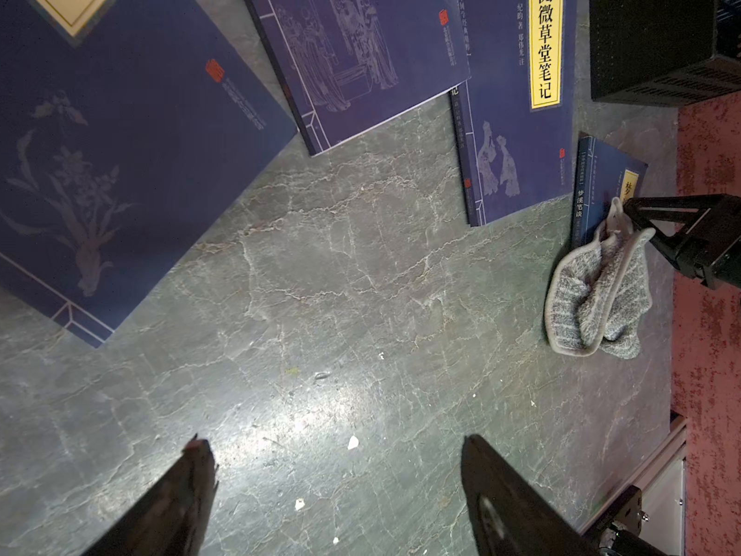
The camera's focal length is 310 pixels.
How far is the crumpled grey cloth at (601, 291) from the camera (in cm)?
34.8
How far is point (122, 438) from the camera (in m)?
0.154
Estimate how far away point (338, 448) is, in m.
0.214
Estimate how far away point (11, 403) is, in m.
0.134
